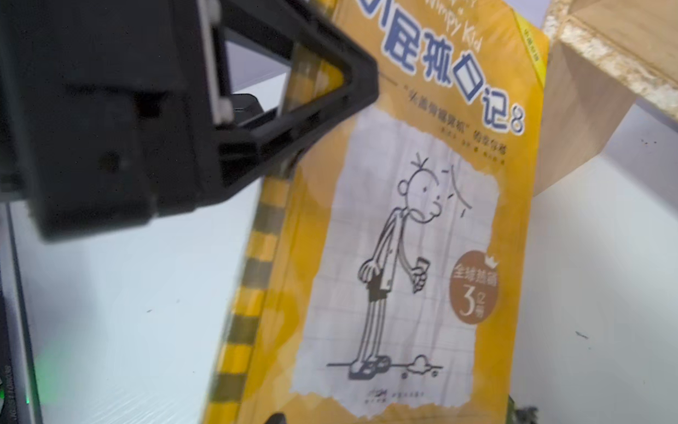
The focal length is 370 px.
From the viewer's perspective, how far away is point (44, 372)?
33.4 cm

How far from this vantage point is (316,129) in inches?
4.75

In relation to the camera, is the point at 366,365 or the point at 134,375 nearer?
the point at 366,365

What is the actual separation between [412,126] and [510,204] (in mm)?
79

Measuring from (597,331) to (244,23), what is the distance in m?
0.344

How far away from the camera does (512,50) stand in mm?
191

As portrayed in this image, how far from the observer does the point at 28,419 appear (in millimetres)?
315

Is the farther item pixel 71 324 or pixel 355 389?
pixel 71 324

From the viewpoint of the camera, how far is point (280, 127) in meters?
0.112

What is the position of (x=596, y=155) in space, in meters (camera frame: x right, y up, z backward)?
(0.304, 0.062, -0.395)

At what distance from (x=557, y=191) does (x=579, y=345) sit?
0.159 m

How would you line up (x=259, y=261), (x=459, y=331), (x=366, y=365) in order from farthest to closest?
(x=459, y=331), (x=366, y=365), (x=259, y=261)

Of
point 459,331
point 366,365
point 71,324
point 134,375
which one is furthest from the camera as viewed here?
point 71,324

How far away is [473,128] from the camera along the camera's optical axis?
0.178m

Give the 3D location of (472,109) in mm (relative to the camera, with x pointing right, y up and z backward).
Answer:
(67, 48, -177)

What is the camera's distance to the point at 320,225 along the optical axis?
0.448 ft

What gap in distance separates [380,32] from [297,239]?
0.269 feet

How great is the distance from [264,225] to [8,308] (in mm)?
365

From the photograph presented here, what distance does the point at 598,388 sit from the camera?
0.269 m

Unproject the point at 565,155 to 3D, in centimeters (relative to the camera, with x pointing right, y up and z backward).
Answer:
(22.9, 5.3, -34.3)

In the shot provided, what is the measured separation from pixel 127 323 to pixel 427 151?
31.1 cm

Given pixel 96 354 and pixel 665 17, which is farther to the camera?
pixel 96 354

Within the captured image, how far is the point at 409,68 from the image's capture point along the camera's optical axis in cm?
15.5
